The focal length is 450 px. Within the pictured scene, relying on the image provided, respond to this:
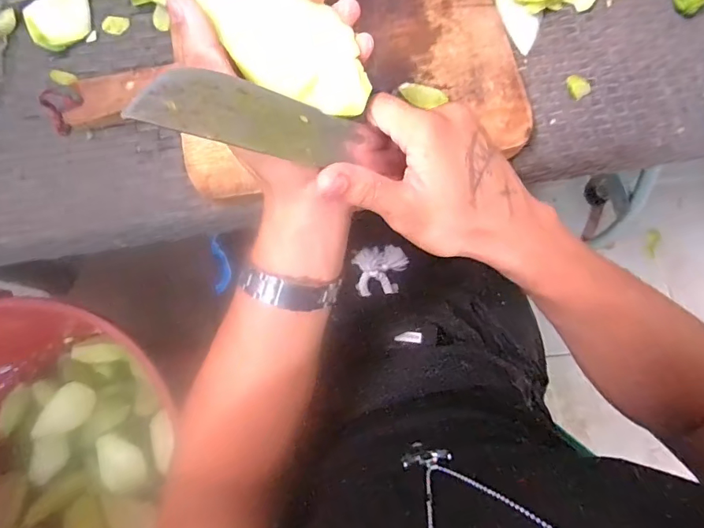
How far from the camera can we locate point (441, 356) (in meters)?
0.445

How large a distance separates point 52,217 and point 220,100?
0.269 meters

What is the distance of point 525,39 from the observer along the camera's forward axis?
42.2 centimetres

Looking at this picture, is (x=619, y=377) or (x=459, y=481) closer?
(x=459, y=481)

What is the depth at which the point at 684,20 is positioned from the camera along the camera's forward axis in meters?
0.436

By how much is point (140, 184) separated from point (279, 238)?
0.203 metres

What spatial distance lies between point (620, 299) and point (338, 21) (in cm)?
24.9

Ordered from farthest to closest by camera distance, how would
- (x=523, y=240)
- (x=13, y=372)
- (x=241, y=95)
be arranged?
1. (x=13, y=372)
2. (x=523, y=240)
3. (x=241, y=95)

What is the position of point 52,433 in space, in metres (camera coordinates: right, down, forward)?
(-0.502, 0.280, 0.756)

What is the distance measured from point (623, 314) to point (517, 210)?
0.098 m

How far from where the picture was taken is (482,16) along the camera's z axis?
0.396 metres

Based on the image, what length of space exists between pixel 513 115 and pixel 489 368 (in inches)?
9.03

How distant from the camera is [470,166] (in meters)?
0.267

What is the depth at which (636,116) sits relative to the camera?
41.6 cm

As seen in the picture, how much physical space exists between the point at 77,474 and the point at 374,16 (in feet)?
2.735

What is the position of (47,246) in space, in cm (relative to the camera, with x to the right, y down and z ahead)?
(-26.3, -1.7, 37.5)

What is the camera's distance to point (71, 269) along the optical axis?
1037 millimetres

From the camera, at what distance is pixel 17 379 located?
73.8cm

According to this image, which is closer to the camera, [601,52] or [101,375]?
[601,52]

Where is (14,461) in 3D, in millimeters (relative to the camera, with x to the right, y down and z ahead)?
(-550, 317, 736)

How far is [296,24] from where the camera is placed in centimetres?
24.8

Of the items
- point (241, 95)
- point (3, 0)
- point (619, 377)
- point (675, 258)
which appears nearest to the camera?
point (241, 95)

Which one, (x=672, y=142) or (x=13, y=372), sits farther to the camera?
(x=13, y=372)
